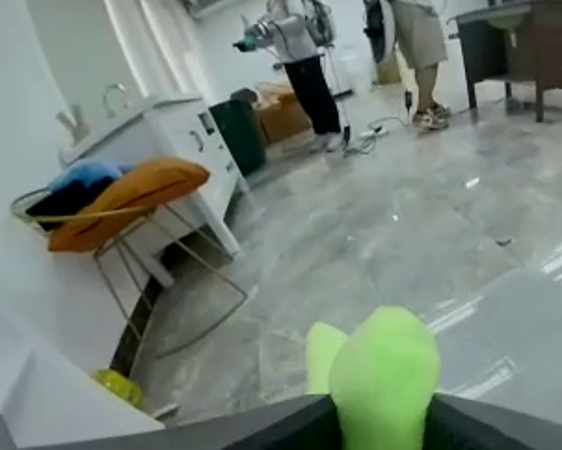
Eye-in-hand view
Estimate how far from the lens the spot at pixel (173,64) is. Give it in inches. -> The spot at pixel (173,64) has a depth from the camera of 144.9 in.
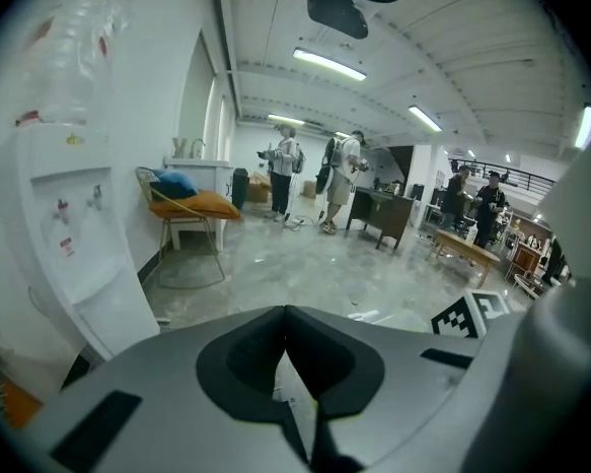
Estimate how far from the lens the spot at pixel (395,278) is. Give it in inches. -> The spot at pixel (395,278) has a depth from the camera of 65.1 in.
